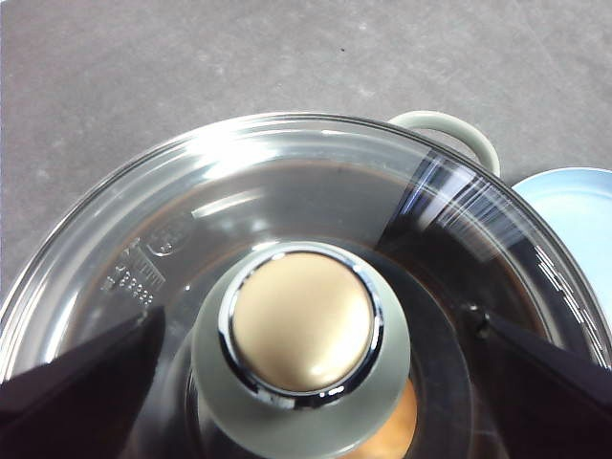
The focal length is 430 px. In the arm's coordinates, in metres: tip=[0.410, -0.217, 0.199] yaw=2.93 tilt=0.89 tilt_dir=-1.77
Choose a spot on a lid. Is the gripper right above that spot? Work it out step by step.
Lid: at (234, 188)
Where the gripper would land: (312, 317)
Error right in the image ≈ -0.040 m
Error up in the image ≈ 0.087 m
Image right, in the arm's axes = (cos(yaw), sin(yaw)) = (cos(2.93), sin(2.93)) = (-0.978, 0.210)
Image up, in the arm's axes = (-sin(yaw), cos(yaw)) = (-0.210, -0.978)
Move = error right × image right + error up × image up = -0.040 × (-0.978, 0.210) + 0.087 × (-0.210, -0.978) = (0.021, -0.093) m
Goal = tip + move = (0.410, -0.217) + (0.021, -0.093) = (0.431, -0.310) m
Distance to move = √(0.021² + (-0.093)²) = 0.095 m
Lined up (within 0.02 m)? 0.095 ≥ 0.02, so no
